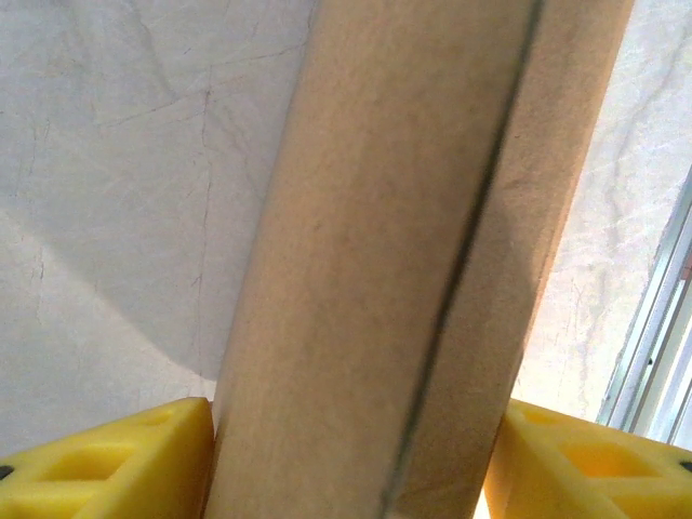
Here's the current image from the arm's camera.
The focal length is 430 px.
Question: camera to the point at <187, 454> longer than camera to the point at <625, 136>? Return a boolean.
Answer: false

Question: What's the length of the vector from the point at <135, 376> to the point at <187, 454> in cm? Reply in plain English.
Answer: The distance is about 17.1 centimetres.

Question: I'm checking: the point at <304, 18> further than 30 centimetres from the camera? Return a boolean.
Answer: false

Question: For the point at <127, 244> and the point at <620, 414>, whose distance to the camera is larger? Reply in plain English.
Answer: The point at <620, 414>, by depth.

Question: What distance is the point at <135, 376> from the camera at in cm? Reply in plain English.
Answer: Somewhere near 22.7 centimetres.

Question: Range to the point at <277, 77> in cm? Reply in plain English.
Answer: Close to 22.3 centimetres.

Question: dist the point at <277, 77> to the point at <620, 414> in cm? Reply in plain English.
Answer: Best guess: 28.7 centimetres.

